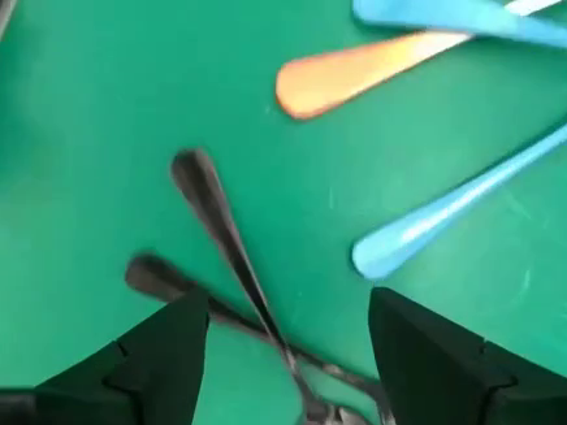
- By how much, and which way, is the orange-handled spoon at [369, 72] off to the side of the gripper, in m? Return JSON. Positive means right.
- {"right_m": 0.039}
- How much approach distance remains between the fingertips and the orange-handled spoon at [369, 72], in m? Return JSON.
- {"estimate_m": 0.086}
